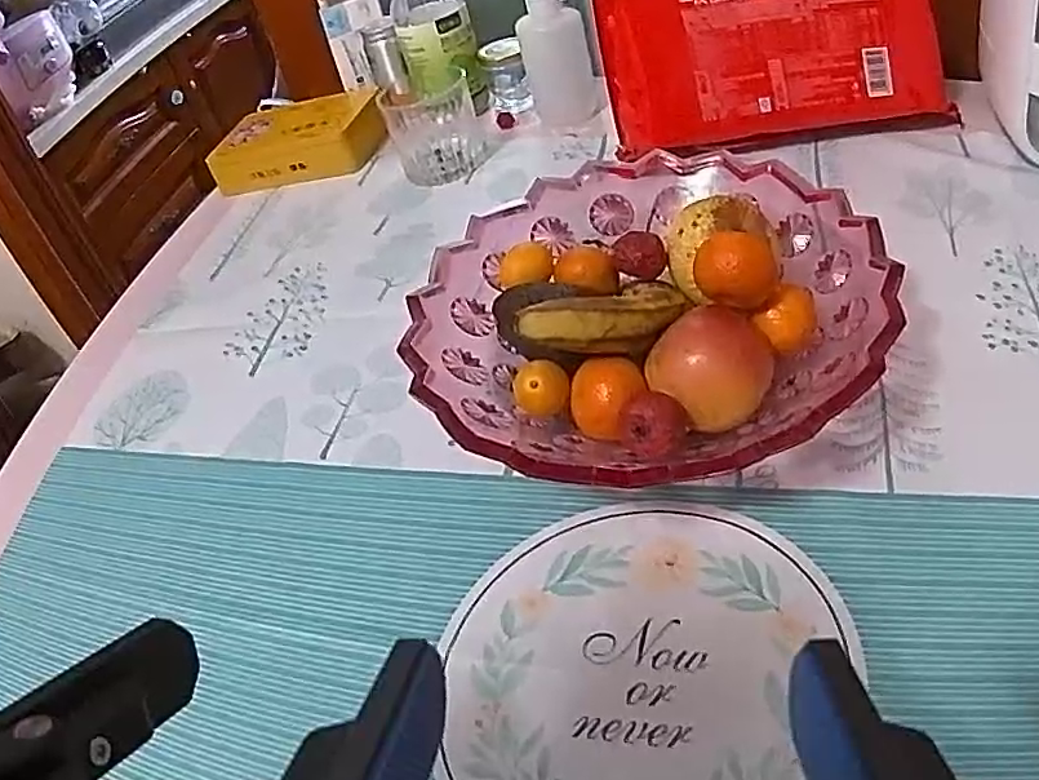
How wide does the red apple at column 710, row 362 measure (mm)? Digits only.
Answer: 62
